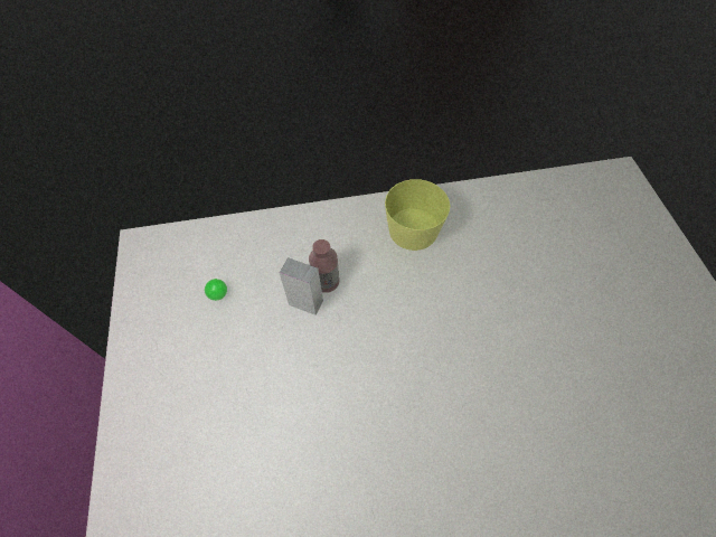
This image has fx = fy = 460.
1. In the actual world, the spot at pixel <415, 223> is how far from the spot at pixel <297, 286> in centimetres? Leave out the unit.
29.8
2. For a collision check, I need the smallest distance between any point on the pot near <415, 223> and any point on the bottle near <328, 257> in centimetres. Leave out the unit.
12.2
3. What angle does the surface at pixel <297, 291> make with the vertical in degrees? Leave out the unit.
0
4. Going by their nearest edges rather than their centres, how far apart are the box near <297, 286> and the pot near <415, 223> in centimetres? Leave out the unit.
17.6
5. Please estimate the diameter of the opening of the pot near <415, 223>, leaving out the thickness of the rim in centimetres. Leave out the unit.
11.8
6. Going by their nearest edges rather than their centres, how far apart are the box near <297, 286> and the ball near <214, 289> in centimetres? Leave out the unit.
11.4
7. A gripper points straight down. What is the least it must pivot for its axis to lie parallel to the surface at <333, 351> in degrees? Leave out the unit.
90
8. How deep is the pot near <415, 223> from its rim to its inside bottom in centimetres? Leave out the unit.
7.4
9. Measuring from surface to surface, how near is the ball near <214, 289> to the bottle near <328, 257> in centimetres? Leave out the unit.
15.5
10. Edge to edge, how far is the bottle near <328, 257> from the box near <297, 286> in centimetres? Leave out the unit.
1.6
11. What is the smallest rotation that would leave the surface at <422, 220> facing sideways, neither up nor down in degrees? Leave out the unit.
90
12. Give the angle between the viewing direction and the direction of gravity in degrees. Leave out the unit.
31
